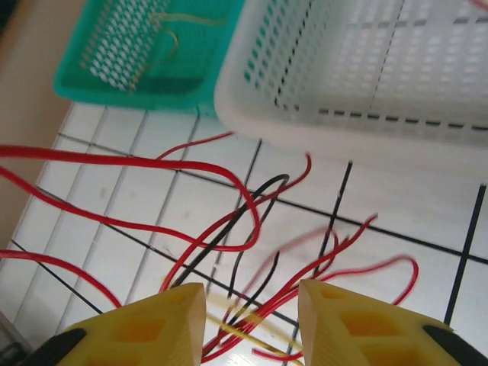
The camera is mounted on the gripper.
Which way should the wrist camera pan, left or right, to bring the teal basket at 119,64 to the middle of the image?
Left
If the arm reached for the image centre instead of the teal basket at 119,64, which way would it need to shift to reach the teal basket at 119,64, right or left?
Left
